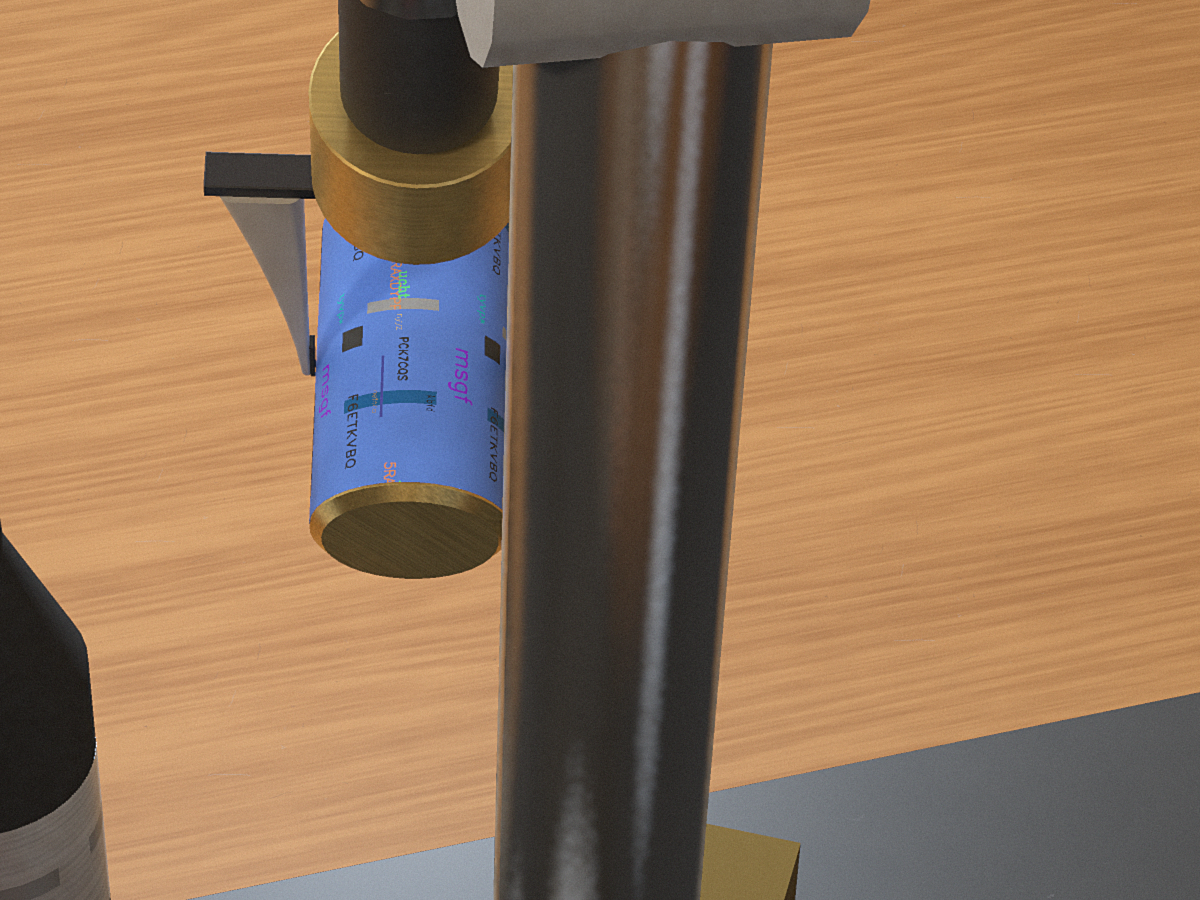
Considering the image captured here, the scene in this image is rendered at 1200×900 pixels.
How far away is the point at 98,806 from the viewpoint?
1082mm

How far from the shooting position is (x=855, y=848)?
1.26 metres

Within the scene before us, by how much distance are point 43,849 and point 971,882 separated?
365 mm

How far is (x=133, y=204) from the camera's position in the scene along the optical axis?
2.60 m

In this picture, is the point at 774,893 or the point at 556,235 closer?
the point at 556,235

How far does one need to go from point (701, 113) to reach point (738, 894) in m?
0.55

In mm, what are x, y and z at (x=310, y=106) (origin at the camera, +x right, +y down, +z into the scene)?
(-84, -99, 973)

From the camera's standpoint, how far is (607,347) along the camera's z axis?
70.1 cm

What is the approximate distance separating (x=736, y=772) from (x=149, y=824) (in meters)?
0.37

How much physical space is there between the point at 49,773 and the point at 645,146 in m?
0.45

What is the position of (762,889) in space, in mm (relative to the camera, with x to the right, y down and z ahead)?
(57, 153, 1172)

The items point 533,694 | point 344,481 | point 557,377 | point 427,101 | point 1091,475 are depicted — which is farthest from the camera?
point 1091,475

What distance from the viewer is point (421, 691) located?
2.19m

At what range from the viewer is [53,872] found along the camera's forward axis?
3.498 feet

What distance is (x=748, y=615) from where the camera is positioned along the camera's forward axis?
2254 mm

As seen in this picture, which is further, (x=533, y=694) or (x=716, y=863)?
(x=716, y=863)

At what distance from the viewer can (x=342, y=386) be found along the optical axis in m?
1.10
